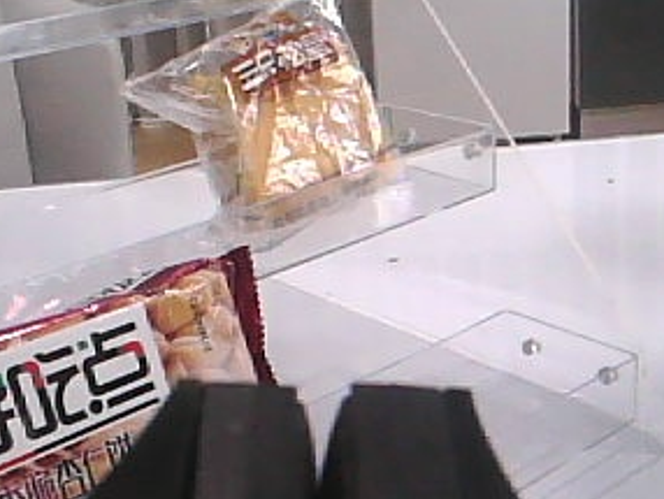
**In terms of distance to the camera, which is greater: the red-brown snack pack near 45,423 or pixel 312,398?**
Pixel 312,398 is more distant.

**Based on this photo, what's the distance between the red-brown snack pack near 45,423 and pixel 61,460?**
Estimated: 13 mm.

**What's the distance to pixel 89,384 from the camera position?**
It's roughly 363 mm from the lens.

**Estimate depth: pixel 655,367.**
570 mm, roughly.

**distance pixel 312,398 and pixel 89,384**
~216 mm

